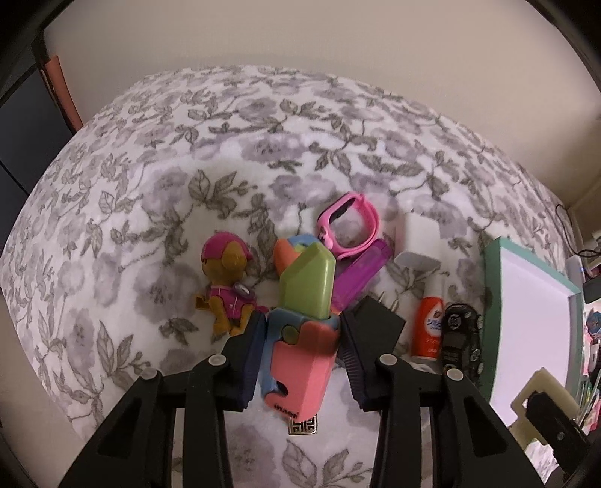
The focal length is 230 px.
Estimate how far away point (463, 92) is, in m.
0.276
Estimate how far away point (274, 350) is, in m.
0.111
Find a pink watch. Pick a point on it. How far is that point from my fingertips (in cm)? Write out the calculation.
Where the fingertips would meet: pixel (299, 318), depth: about 13.1 cm
Pink watch: pixel (351, 200), depth: about 20.6 cm
Ahead = object depth - fingertip depth = 20.6 - 13.1 = 7.5 cm
Right of the fingertips: about 4.9 cm
Down from the fingertips: about -8.8 cm
Straight-line distance = sqrt(ahead^2 + right^2 + down^2) = sqrt(7.5^2 + 4.9^2 + (-8.8)^2) = 12.6 cm
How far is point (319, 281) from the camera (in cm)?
11.0
